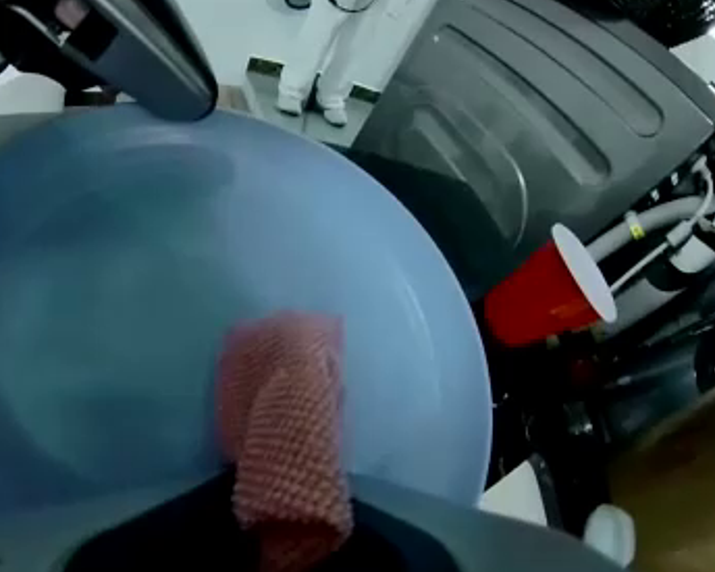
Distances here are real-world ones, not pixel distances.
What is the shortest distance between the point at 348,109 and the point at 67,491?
80.37 inches

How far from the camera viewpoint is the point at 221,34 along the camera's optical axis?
127.3cm

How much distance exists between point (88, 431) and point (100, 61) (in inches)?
6.06

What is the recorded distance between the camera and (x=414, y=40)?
22.66 inches

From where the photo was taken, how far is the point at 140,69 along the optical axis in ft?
0.332

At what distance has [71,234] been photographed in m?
0.106

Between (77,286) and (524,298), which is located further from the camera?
(524,298)

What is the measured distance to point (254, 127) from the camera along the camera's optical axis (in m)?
0.164

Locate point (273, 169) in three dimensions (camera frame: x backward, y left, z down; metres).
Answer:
(-0.173, 0.046, -0.068)

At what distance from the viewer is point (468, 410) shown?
14.2 cm

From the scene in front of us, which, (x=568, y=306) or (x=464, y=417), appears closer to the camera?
(x=464, y=417)

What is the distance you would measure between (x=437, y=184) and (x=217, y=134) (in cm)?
24.8

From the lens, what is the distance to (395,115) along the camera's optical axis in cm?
64.5

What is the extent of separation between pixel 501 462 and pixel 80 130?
0.299m

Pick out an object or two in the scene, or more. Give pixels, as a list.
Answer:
- pink cloth (285, 412)

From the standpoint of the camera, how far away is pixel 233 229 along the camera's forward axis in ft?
0.515

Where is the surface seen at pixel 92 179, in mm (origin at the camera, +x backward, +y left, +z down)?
(-112, 122, -54)

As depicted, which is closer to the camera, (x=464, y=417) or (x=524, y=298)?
(x=464, y=417)
